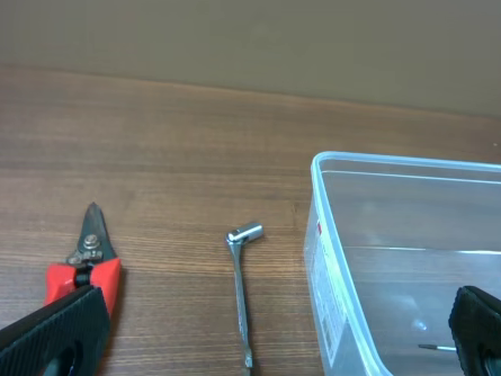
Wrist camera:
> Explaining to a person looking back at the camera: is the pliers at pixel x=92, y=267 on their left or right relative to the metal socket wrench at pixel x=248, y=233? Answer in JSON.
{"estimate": "right"}
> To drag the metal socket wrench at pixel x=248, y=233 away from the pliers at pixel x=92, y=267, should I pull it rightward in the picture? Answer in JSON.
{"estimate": "yes"}
